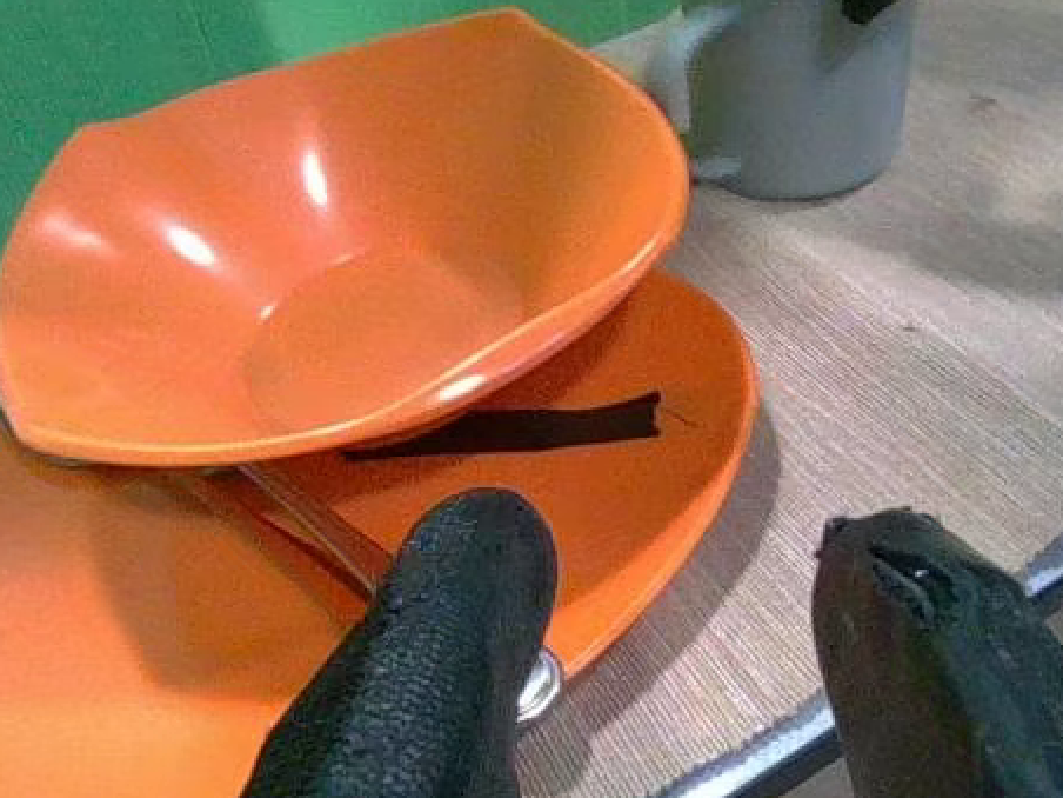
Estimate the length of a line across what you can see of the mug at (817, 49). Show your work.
True size ≈ 8.0 cm
Edges: (671, 33), (909, 60)
Apparent size = sqrt((909 - 671)^2 + (60 - 33)^2) = 240 px
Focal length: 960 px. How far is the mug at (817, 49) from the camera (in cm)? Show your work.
Distance = focal length * true size / apparent size = 960 * 8.0 / 240 = 32.0 cm
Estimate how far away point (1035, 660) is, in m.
0.067
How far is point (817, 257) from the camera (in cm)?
30.9
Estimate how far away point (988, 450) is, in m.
0.241
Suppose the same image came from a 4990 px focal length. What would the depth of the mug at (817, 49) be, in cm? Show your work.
Distance = focal length * true size / apparent size = 4990 * 8.0 / 240 = 166.3 cm
